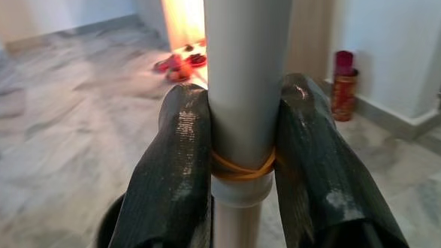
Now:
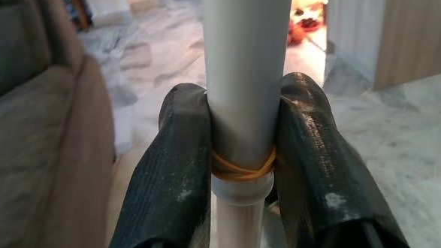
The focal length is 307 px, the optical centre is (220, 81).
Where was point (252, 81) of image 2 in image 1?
moved
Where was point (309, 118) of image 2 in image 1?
on the gripper
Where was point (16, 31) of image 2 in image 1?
out of view
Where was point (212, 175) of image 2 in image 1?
on the gripper
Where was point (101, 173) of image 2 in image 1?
out of view
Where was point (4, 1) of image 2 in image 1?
out of view
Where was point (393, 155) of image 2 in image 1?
hidden
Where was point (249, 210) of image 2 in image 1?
on the gripper
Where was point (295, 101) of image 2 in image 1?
on the gripper
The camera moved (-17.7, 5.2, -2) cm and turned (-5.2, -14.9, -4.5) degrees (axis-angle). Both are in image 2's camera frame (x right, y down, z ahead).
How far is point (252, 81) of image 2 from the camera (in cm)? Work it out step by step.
Match in image 1: it moved, so can't triangulate
Depth ~ 7.3 cm
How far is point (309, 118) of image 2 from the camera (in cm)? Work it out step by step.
Match in image 1: it moves with the camera, so can't triangulate
Depth ~ 7.5 cm
